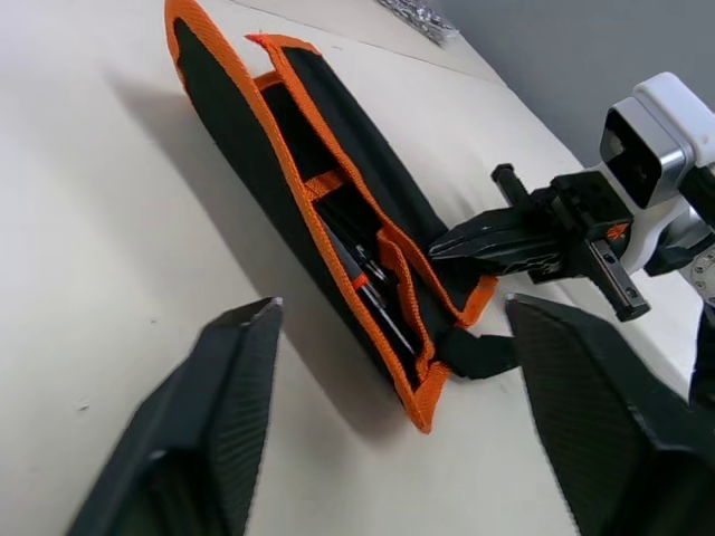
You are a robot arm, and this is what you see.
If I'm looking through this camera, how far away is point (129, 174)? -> 14.4 centimetres
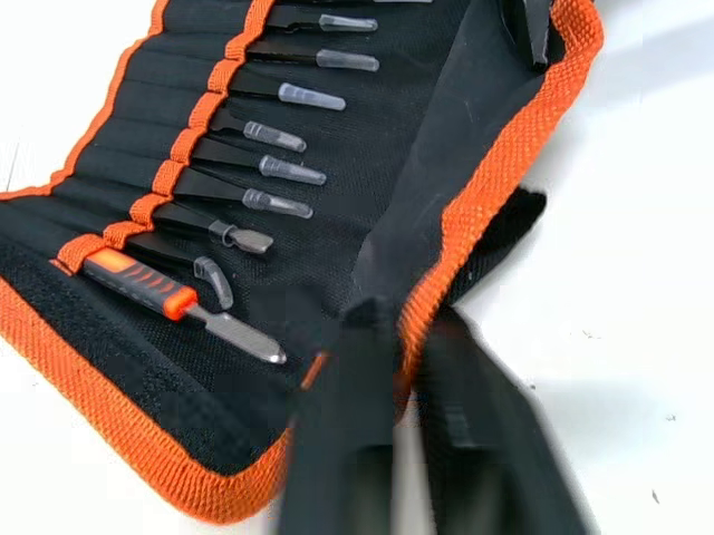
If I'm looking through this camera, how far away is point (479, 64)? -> 11.9 centimetres
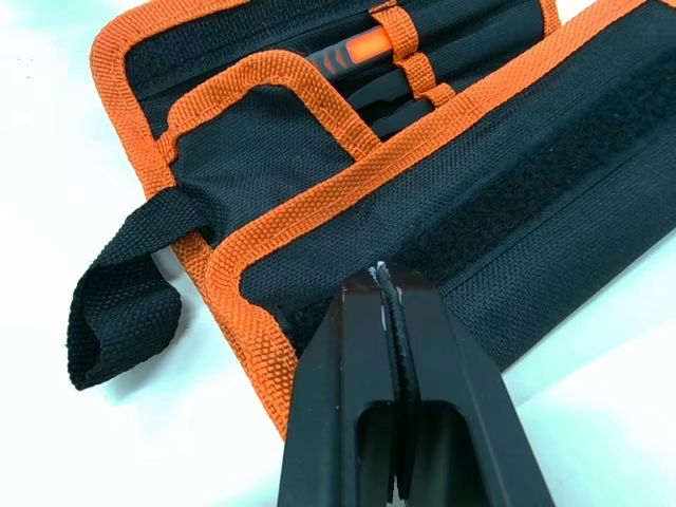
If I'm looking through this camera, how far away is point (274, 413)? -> 8.6 centimetres
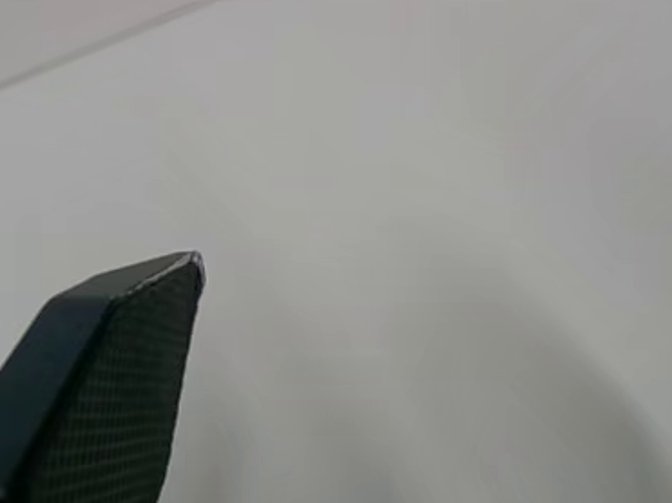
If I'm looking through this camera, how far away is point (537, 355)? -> 13.2 centimetres
